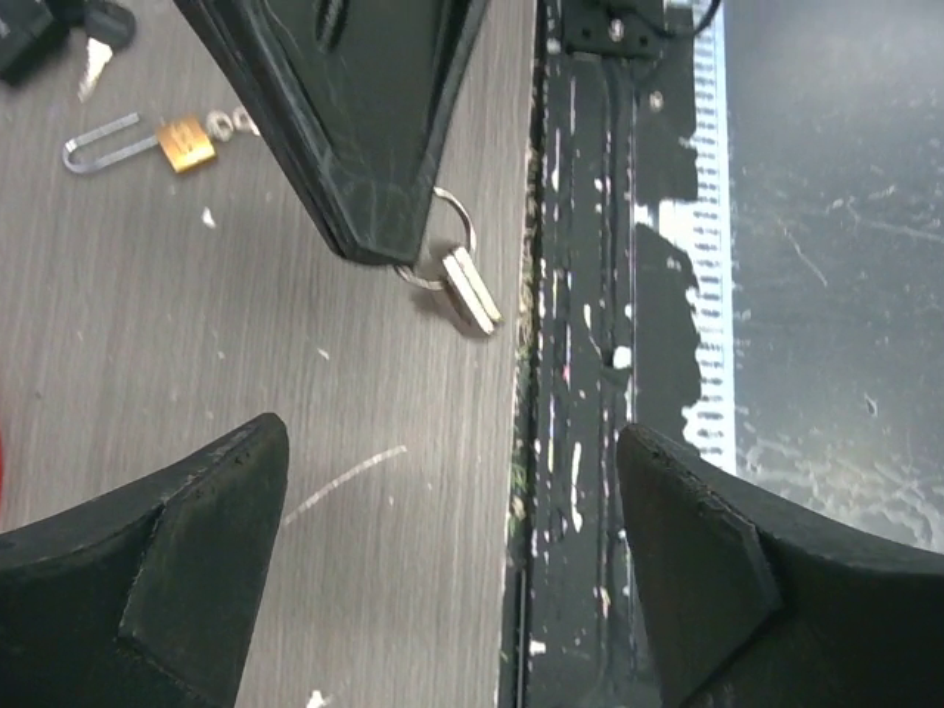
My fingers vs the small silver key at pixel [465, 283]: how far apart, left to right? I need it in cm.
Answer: 0.7cm to the right.
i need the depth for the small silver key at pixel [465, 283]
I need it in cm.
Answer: 39.0cm.
